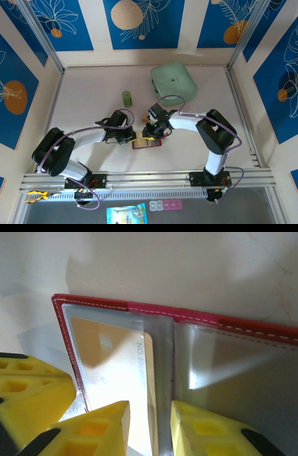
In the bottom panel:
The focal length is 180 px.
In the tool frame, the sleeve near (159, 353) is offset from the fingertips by 0.3 cm to the right, 3.4 cm up and 0.2 cm back.
